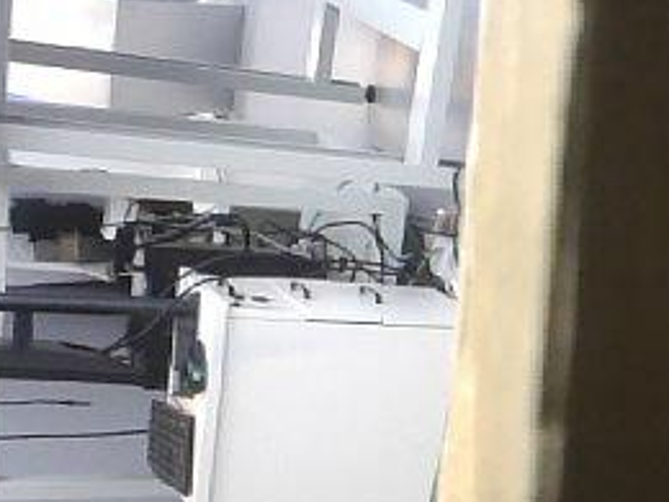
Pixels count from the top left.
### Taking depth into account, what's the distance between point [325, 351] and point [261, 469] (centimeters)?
Looks like 25.4 centimeters.

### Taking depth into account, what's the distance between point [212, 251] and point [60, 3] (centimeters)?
Looks like 90.5 centimeters.

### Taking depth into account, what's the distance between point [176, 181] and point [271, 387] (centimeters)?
Looks like 43.1 centimeters.

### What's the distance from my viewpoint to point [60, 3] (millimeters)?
It's roughly 3177 millimeters from the lens.

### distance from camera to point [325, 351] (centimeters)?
About 237.3 centimeters.

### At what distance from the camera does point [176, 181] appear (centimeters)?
About 245.4 centimeters.

